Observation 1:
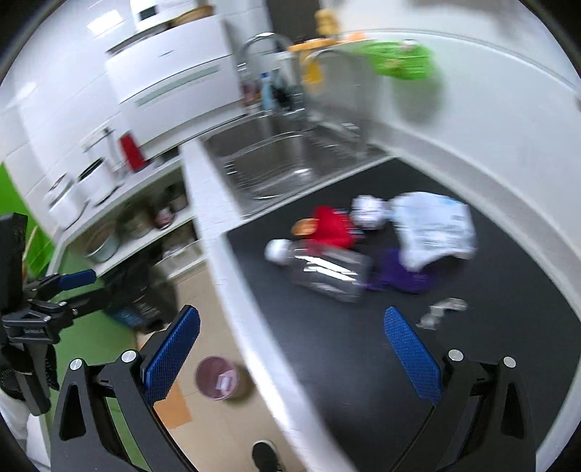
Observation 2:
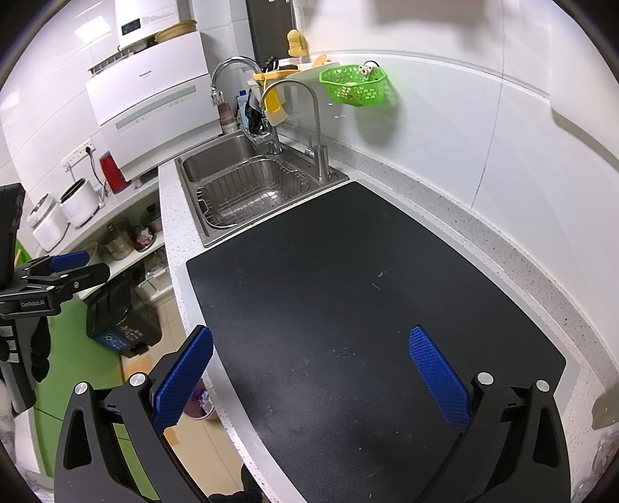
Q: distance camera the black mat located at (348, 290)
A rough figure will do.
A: 37 cm
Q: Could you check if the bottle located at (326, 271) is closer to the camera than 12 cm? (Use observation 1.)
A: No
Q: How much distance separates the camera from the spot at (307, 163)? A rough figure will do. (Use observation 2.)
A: 68 cm
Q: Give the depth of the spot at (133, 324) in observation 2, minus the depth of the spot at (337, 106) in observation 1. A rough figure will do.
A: 38 cm
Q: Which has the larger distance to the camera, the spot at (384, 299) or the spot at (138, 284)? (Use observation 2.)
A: The spot at (138, 284)
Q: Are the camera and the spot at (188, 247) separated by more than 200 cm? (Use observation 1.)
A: No
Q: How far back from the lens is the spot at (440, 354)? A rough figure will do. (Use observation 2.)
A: 8 cm
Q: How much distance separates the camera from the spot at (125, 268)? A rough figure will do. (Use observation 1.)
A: 110 cm
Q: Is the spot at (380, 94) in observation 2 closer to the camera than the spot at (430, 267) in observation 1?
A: No
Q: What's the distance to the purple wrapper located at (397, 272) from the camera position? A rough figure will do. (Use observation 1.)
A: 27 cm
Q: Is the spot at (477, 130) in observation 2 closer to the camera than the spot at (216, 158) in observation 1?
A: Yes
